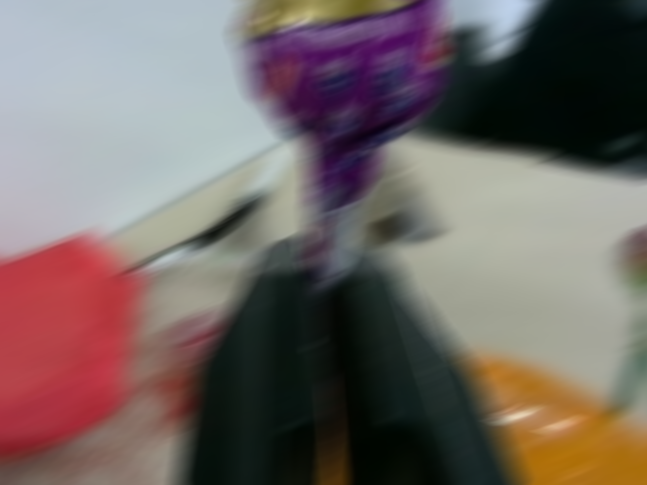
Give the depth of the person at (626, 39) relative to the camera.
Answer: I'd estimate 94.1 centimetres.
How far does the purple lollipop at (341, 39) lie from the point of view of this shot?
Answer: 7.0 centimetres, roughly.
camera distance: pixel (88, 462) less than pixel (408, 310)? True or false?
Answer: False.
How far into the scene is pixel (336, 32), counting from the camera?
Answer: Somewhere near 7.0 centimetres.
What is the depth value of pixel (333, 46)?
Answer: Around 7.0 centimetres.
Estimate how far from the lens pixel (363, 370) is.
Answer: It's 6.5 centimetres away.
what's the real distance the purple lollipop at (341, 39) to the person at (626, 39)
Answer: ~105.6 centimetres
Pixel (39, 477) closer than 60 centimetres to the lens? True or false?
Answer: True.
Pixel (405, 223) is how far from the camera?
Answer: I'd say 67.6 centimetres.
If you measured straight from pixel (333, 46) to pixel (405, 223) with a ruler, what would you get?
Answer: approx 61.4 centimetres
